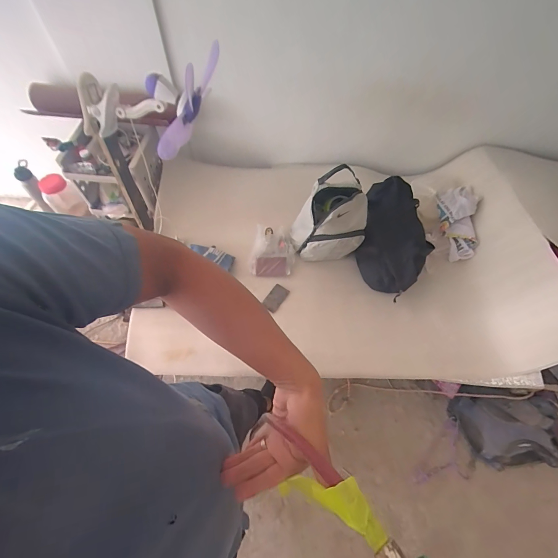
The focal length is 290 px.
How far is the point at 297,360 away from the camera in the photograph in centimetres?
38.2

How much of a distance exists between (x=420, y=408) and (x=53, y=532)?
1.441 meters

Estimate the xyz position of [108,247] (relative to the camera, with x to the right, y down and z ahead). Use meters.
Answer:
(-0.165, -0.031, 0.281)

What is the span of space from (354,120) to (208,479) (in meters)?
1.489

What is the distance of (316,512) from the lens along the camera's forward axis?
44.94 inches

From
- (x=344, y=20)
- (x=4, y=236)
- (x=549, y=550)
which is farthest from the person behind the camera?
(x=549, y=550)

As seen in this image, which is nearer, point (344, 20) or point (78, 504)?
point (78, 504)

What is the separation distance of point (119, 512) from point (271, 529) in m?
1.185

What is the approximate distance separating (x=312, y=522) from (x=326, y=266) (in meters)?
0.996

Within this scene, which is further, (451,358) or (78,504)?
(451,358)

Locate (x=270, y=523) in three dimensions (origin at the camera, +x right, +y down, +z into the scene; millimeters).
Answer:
(-32, 946, 1122)

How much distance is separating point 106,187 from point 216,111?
1.911 ft

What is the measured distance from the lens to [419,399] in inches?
52.45

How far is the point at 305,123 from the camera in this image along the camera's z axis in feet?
4.364

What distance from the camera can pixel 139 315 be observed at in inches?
39.59

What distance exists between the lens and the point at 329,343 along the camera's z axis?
1.014 m

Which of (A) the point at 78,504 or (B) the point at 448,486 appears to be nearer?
(A) the point at 78,504

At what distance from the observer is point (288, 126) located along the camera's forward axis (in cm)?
129.8

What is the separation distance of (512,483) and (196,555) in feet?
4.596

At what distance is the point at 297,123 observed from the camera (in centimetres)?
131.7

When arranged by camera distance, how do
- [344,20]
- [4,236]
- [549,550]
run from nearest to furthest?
[4,236] → [344,20] → [549,550]

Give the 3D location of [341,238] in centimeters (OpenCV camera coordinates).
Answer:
(21.7, -14.0, 100.2)

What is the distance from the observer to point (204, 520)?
0.318m
